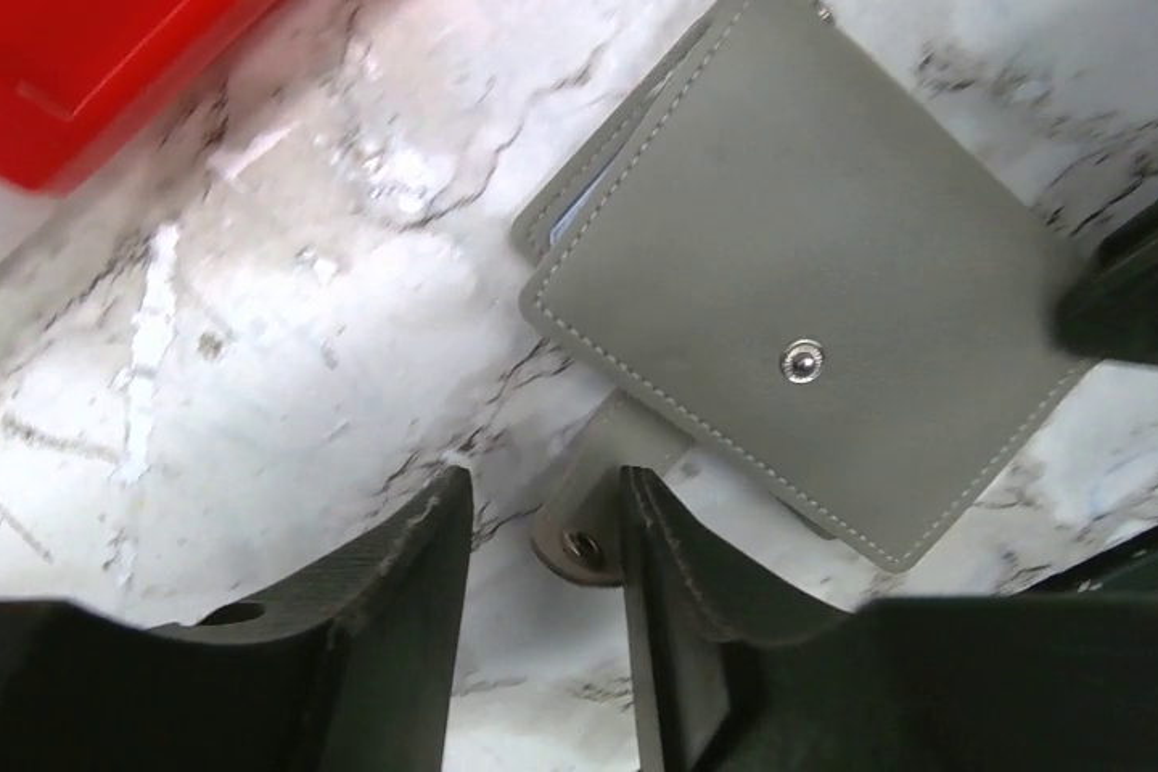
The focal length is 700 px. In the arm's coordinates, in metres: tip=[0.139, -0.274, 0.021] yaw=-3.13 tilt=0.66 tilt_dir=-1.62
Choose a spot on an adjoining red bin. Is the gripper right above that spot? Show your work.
Adjoining red bin: at (32, 79)
Going straight down, the gripper lands at: (548, 465)
Gap right in the image ~ -0.074 m
Gap up in the image ~ 0.074 m
Image right, in the arm's axes = (cos(yaw), sin(yaw)) = (cos(-3.13), sin(-3.13)) = (-1.000, -0.012)
Image up, in the arm's axes = (-sin(yaw), cos(yaw)) = (0.012, -1.000)
Move = gap right * image right + gap up * image up = -0.074 * (-1.000, -0.012) + 0.074 * (0.012, -1.000) = (0.075, -0.073) m
Goal = tip + move = (0.139, -0.274) + (0.075, -0.073) = (0.214, -0.347) m
Distance to move = sqrt(0.075**2 + (-0.073)**2) = 0.105 m
Lined up (within 0.02 m)? 0.105 >= 0.02, so no
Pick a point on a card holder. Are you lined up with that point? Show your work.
Card holder: at (800, 277)
Going straight down, the gripper lands at: (548, 465)
Gap right in the image ~ 0.049 m
Gap up in the image ~ 0.044 m
Image right, in the arm's axes = (cos(yaw), sin(yaw)) = (cos(-3.13), sin(-3.13)) = (-1.000, -0.012)
Image up, in the arm's axes = (-sin(yaw), cos(yaw)) = (0.012, -1.000)
Move = gap right * image right + gap up * image up = 0.049 * (-1.000, -0.012) + 0.044 * (0.012, -1.000) = (-0.048, -0.045) m
Goal = tip + move = (0.139, -0.274) + (-0.048, -0.045) = (0.091, -0.319) m
Distance to move = sqrt((-0.048)**2 + (-0.045)**2) = 0.066 m
Lined up (within 0.02 m)? 0.066 >= 0.02, so no
